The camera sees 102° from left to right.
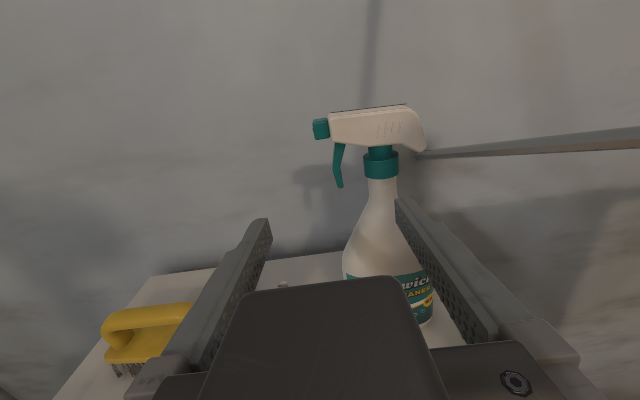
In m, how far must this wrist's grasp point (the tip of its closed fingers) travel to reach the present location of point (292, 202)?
0.31

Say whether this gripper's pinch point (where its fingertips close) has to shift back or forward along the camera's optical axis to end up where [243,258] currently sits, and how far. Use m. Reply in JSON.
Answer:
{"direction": "back", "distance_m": 0.043}

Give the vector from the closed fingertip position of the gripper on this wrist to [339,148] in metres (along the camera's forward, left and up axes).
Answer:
(0.065, -0.010, 0.059)

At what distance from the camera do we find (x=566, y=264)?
541 mm

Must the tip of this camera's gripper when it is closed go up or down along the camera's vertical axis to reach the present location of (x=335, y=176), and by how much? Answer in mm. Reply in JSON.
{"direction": "up", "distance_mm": 35}

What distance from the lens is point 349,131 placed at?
22.1 cm

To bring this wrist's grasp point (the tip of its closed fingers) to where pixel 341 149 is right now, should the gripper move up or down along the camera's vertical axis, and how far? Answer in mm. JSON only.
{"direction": "up", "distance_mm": 58}

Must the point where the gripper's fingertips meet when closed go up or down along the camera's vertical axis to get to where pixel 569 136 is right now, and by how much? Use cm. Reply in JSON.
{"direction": "up", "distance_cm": 5.0}

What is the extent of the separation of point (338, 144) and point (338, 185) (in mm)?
40

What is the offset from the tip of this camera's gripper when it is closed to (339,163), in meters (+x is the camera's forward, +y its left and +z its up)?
(0.072, -0.011, 0.047)

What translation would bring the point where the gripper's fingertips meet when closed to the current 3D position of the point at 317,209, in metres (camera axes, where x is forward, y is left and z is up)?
(0.310, 0.012, -0.005)

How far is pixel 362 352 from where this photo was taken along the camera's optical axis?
0.113 ft

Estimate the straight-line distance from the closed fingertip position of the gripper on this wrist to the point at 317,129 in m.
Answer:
0.09

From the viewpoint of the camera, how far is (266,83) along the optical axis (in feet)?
1.24

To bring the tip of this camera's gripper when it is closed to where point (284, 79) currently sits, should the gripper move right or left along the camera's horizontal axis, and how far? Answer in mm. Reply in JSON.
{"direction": "left", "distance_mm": 59}

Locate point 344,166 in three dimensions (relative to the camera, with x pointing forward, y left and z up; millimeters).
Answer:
(439, -42, 57)

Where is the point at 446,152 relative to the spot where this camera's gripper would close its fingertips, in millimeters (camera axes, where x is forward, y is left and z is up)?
(141, -143, 70)

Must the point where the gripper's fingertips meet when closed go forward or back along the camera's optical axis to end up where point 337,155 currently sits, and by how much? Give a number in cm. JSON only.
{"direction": "forward", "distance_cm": 6.8}
